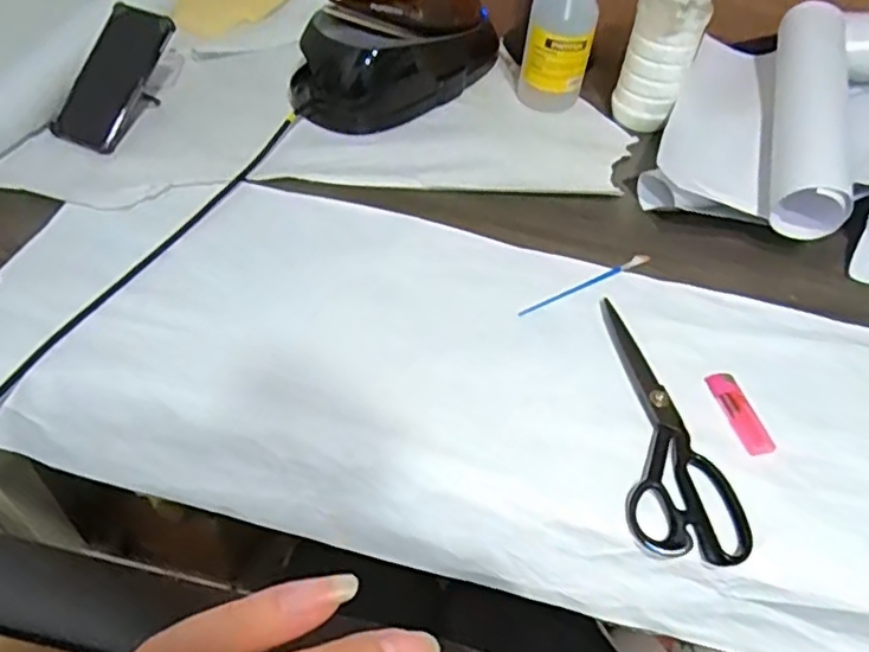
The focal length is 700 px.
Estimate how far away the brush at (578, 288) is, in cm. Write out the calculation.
Edge pixels: (519, 312), (648, 256)
Actual size across the view ≈ 13.4 cm
Size in the image = √((648 − 519)² + (312 − 256)²) = 141 px
Depth = focal length × actual size ÷ size in the image = 700 × 13.4 ÷ 141 = 66.5 cm
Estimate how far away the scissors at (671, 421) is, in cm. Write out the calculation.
Edge pixels: (600, 306), (752, 541)
Actual size across the view ≈ 22.7 cm
Size in the image = √((752 − 600)² + (541 − 306)²) = 280 px
Depth = focal length × actual size ÷ size in the image = 700 × 22.7 ÷ 280 = 56.8 cm
